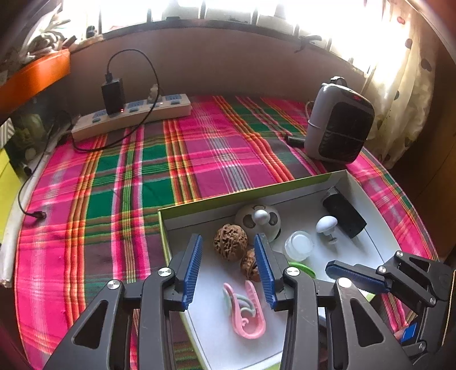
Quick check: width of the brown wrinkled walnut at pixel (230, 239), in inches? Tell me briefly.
The brown wrinkled walnut at pixel (230, 239) has a width of 1.1 inches.
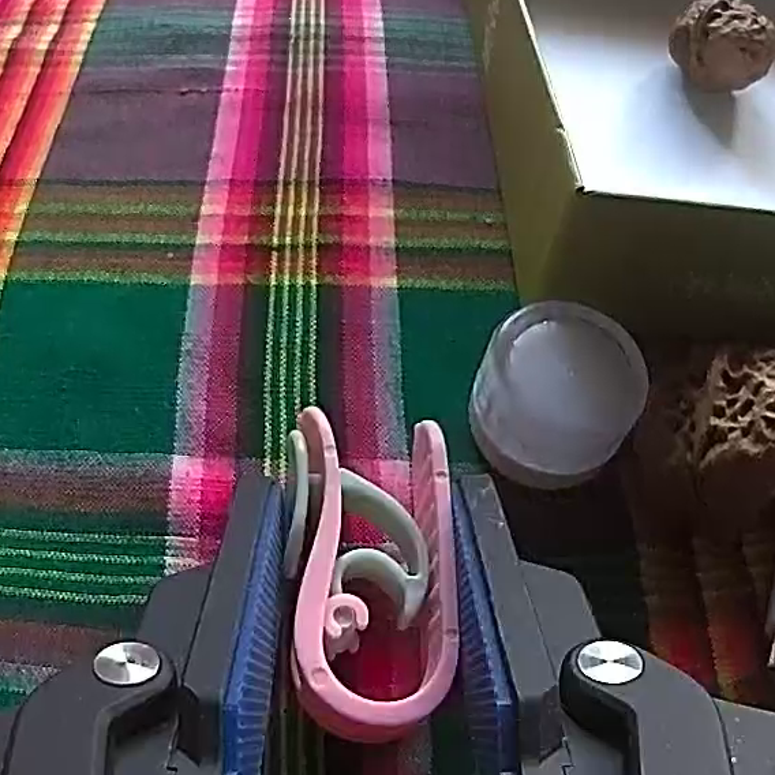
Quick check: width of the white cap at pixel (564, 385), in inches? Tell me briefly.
The white cap at pixel (564, 385) has a width of 1.0 inches.
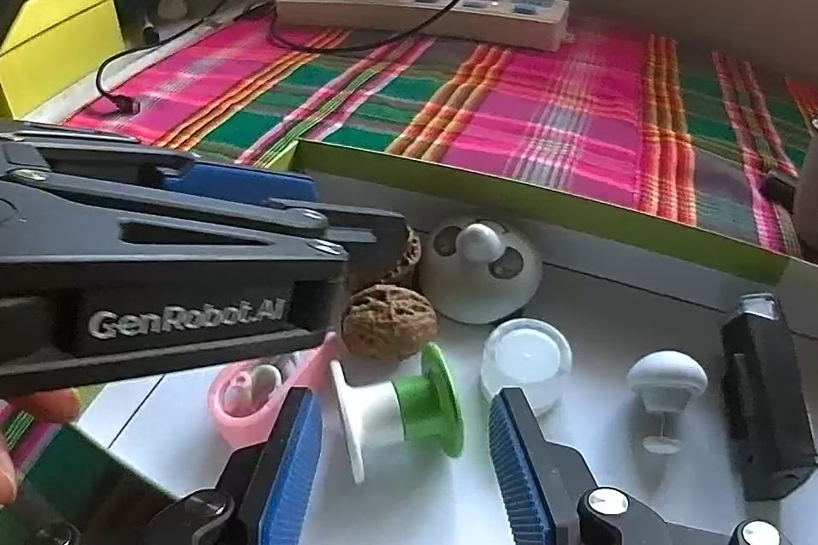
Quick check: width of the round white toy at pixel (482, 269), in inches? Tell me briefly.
The round white toy at pixel (482, 269) has a width of 1.6 inches.
